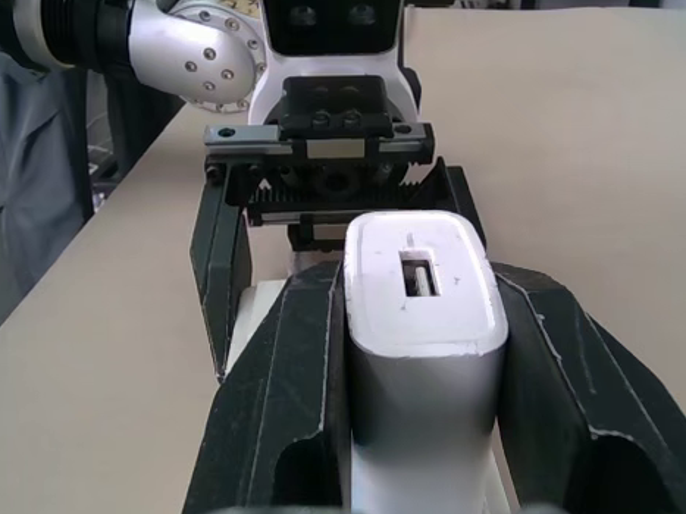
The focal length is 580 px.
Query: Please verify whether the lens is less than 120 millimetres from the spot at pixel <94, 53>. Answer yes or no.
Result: no
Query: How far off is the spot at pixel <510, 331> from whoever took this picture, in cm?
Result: It's 7.8 centimetres away.
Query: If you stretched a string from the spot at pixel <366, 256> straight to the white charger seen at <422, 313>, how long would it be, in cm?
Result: Best guess: 1.6 centimetres.
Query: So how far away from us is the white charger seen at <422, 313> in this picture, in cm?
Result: It's roughly 7.9 centimetres from the lens.
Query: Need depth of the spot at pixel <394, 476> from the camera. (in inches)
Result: Estimated at 3.5 inches.
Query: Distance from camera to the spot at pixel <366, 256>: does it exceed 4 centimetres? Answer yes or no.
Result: yes
